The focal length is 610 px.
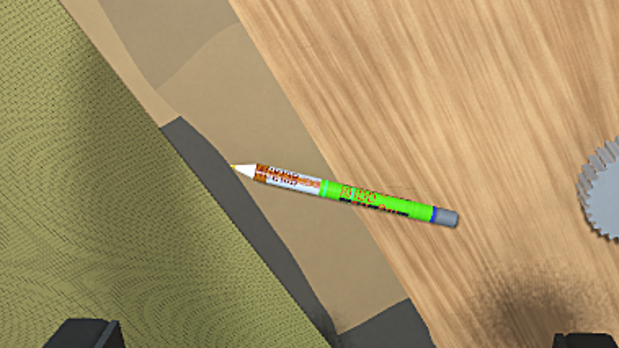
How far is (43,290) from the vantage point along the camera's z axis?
4.411 ft

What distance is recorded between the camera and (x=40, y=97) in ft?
3.70

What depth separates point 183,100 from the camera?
0.929 feet

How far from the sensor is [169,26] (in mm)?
268

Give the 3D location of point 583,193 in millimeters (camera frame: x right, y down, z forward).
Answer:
(126, 9, 270)

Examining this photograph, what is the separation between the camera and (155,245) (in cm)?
125.7

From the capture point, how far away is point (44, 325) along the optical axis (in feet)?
4.58

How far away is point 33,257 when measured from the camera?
130.4 cm

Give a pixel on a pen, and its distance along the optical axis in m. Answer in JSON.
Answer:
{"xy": [348, 193], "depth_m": 0.287}

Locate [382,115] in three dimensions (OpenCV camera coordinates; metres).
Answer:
(0.033, -0.026, 0.275)

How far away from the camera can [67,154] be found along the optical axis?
117.8 centimetres
